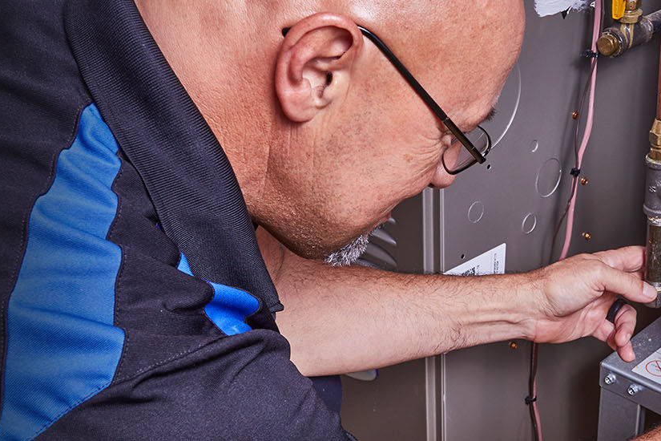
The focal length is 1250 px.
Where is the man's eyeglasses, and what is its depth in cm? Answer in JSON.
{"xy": [464, 138], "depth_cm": 90.2}
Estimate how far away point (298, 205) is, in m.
0.927
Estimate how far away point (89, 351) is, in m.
0.726
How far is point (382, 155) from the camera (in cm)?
89.2
